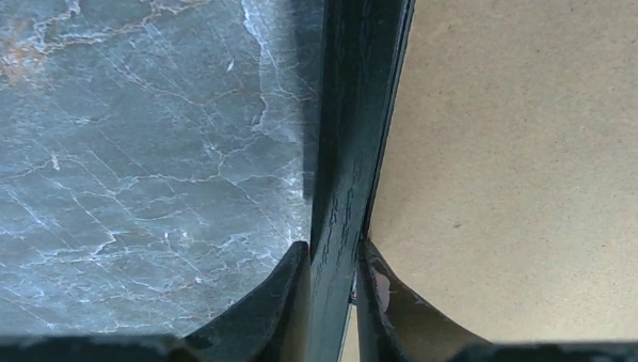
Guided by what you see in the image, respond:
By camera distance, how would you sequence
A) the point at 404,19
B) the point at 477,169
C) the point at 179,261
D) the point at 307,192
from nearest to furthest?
the point at 404,19 → the point at 477,169 → the point at 307,192 → the point at 179,261

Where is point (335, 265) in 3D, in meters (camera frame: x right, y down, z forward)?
(0.006, 0.029, 0.159)

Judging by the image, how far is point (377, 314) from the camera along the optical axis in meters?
0.09

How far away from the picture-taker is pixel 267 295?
0.10 meters

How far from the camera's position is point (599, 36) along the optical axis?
93mm

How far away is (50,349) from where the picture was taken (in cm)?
3.4

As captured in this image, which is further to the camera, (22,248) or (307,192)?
(22,248)

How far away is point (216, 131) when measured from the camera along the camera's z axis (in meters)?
0.13

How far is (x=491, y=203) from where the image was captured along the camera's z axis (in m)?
0.13

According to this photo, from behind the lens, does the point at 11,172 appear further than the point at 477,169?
Yes

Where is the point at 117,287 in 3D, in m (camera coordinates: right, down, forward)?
(-0.087, 0.046, 0.202)

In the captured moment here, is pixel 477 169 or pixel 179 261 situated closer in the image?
pixel 477 169

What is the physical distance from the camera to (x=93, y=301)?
0.700 ft

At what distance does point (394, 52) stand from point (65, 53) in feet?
0.27

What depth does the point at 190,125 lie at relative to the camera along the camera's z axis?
0.432ft

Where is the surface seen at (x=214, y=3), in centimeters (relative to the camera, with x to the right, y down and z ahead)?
(-2.3, -4.0, 10.5)

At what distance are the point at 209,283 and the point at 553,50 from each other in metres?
0.15

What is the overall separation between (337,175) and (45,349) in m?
0.10

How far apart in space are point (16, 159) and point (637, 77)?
17.3 centimetres

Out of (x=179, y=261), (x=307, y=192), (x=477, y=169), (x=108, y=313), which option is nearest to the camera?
(x=477, y=169)

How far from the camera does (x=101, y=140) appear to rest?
5.46 inches

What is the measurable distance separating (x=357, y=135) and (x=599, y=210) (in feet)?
0.25

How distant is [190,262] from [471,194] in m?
0.11
